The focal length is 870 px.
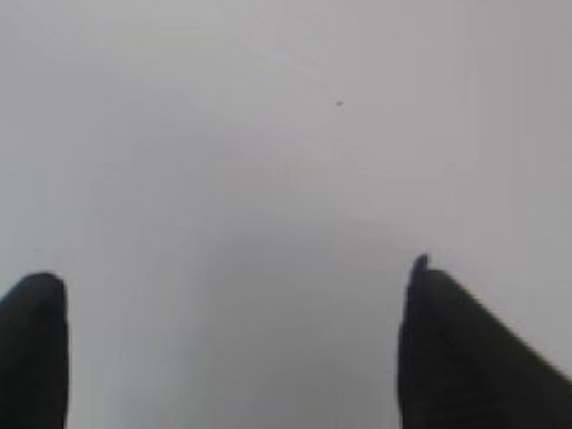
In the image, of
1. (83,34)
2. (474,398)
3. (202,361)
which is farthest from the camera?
(202,361)

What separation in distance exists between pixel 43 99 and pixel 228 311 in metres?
0.108

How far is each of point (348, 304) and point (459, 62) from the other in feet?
0.337

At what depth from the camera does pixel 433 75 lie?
0.334 meters

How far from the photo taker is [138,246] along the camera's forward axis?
334mm

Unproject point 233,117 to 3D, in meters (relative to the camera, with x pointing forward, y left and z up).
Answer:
(0.328, 0.020, 0.037)

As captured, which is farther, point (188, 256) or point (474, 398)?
point (188, 256)

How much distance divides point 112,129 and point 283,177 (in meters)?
0.068

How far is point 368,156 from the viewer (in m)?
0.337

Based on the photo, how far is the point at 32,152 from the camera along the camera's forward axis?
321 millimetres

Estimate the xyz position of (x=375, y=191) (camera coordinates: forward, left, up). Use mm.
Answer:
(340, -34, 9)

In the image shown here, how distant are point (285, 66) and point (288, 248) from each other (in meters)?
0.070

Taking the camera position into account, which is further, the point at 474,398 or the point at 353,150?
the point at 353,150

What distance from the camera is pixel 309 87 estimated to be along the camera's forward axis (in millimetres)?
329

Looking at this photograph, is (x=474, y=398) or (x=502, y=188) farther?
(x=502, y=188)

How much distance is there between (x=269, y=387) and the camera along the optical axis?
1.151 feet

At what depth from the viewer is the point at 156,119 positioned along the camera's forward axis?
325mm

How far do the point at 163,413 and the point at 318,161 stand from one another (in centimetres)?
11.5

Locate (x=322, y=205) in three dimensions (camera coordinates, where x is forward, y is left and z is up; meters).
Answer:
(0.339, -0.014, 0.004)

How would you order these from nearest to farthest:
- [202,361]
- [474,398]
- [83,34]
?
1. [474,398]
2. [83,34]
3. [202,361]

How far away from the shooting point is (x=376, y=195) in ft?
1.118

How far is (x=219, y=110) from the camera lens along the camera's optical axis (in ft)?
1.072
